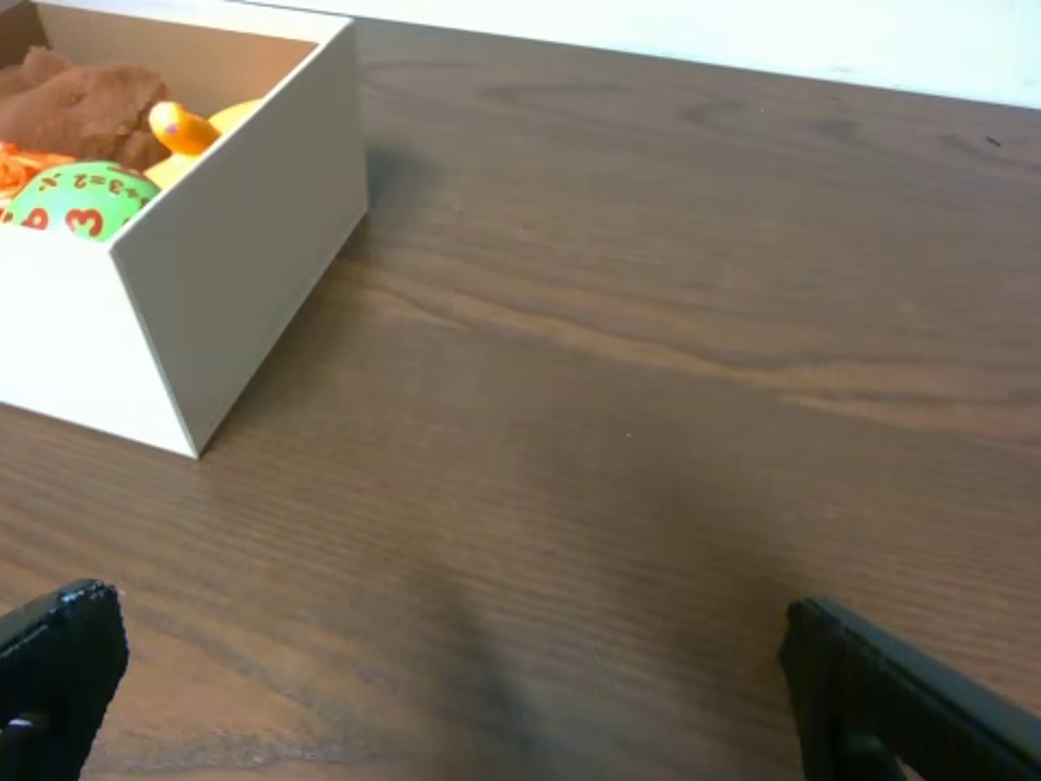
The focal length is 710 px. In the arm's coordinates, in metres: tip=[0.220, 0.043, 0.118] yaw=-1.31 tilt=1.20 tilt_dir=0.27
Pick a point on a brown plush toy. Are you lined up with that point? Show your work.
Brown plush toy: at (66, 109)
Where the gripper would land if lowered vertically: below the image
Error right in the image ≈ -0.165 m
Error up in the image ≈ 0.253 m
Image right, in the arm's axes = (cos(yaw), sin(yaw)) = (cos(-1.31), sin(-1.31)) = (0.258, -0.966)
Image up, in the arm's axes = (-sin(yaw), cos(yaw)) = (0.966, 0.258)
Move = error right × image right + error up × image up = -0.165 × (0.258, -0.966) + 0.253 × (0.966, 0.258) = (0.202, 0.225) m
Target = tip + move = (0.220, 0.043) + (0.202, 0.225) = (0.422, 0.268) m
Length of the move = √(0.202² + 0.225²) = 0.302 m
Lined up (within 0.02 m)? 0.302 ≥ 0.02, so no
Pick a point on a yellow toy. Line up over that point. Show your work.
Yellow toy: at (185, 131)
Where the gripper would land if lowered vertically: below the image
Error right in the image ≈ -0.108 m
Error up in the image ≈ 0.231 m
Image right, in the arm's axes = (cos(yaw), sin(yaw)) = (cos(-1.31), sin(-1.31)) = (0.258, -0.966)
Image up, in the arm's axes = (-sin(yaw), cos(yaw)) = (0.966, 0.258)
Move = error right × image right + error up × image up = -0.108 × (0.258, -0.966) + 0.231 × (0.966, 0.258) = (0.195, 0.164) m
Target = tip + move = (0.220, 0.043) + (0.195, 0.164) = (0.415, 0.207) m
Length of the move = √(0.195² + 0.164²) = 0.255 m
Lined up before moving (within 0.02 m)? 0.255 ≥ 0.02, so no
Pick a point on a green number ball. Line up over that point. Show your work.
Green number ball: at (85, 196)
Where the gripper would land if lowered vertically: below the image
Error right in the image ≈ -0.121 m
Error up in the image ≈ 0.165 m
Image right, in the arm's axes = (cos(yaw), sin(yaw)) = (cos(-1.31), sin(-1.31)) = (0.258, -0.966)
Image up, in the arm's axes = (-sin(yaw), cos(yaw)) = (0.966, 0.258)
Move = error right × image right + error up × image up = -0.121 × (0.258, -0.966) + 0.165 × (0.966, 0.258) = (0.128, 0.159) m
Target = tip + move = (0.220, 0.043) + (0.128, 0.159) = (0.348, 0.202) m
Length of the move = √(0.128² + 0.159²) = 0.204 m
Lined up before moving (within 0.02 m)? 0.204 ≥ 0.02, so no
